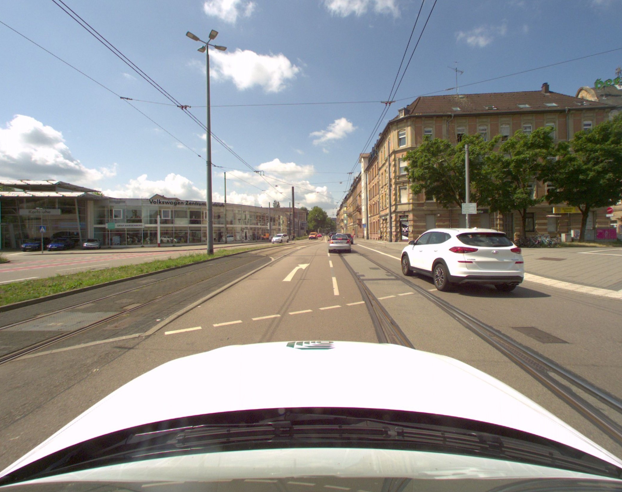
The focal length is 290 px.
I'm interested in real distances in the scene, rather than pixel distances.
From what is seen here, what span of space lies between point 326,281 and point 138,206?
43.2 m

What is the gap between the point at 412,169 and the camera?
30.0 meters

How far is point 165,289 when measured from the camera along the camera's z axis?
28.3 feet

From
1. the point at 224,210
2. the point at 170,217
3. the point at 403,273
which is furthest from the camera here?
the point at 224,210

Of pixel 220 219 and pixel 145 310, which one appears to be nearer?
pixel 145 310

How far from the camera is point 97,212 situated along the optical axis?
42.4 m

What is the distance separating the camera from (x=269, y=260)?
17067 mm

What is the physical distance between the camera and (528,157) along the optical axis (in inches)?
979

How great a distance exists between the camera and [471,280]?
21.6 ft

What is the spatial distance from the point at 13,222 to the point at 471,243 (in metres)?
55.9

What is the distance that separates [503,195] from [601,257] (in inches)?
651

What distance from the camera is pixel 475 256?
21.7 ft

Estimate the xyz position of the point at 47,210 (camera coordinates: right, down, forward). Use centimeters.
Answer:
(-3627, -480, 3876)

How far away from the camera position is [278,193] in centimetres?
2867

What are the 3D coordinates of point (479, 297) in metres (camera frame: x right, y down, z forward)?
(4.02, 1.19, 7.01)

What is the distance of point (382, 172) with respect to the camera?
1788 inches

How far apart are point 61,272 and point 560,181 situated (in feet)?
127

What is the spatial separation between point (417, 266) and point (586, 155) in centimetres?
2852

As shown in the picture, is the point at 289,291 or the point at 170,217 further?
the point at 170,217

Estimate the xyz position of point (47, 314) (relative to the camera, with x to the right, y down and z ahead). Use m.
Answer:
(-5.45, 1.38, 5.94)

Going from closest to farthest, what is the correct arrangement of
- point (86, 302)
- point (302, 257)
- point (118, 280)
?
point (86, 302)
point (118, 280)
point (302, 257)

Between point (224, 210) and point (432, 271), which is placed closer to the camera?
point (432, 271)

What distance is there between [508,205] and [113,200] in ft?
167
